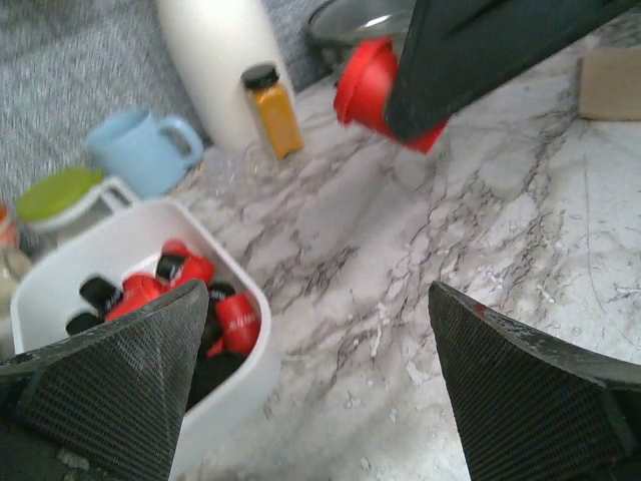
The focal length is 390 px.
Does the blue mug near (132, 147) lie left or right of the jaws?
Left
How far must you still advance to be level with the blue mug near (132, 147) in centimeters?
Around 28.9 cm
